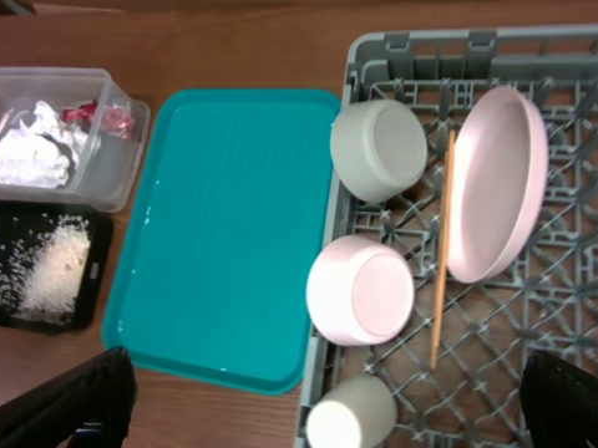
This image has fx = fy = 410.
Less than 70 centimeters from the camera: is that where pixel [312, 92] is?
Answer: yep
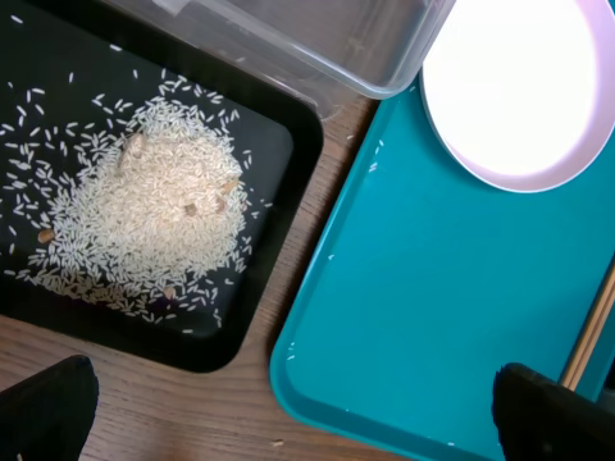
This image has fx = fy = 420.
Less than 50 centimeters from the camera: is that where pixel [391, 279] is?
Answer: yep
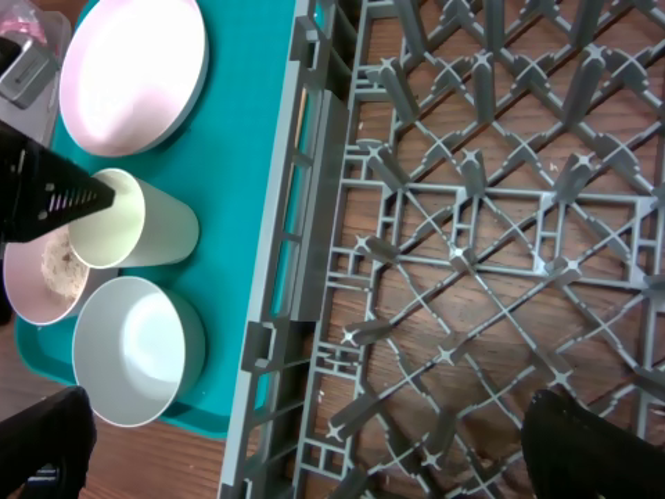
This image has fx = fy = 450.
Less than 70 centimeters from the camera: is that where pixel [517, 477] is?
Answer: yep
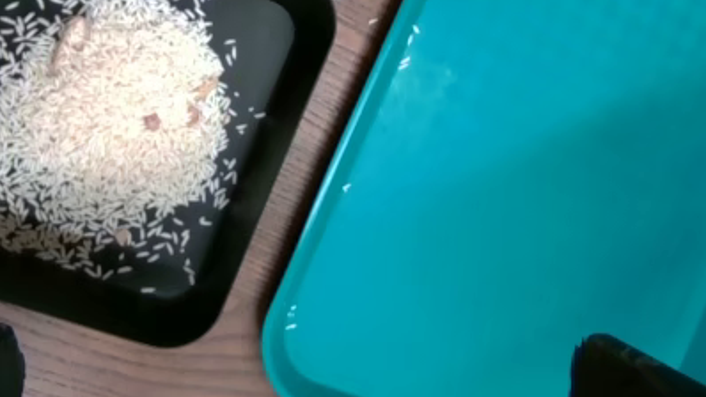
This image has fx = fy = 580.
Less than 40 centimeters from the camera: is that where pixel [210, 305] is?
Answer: yep
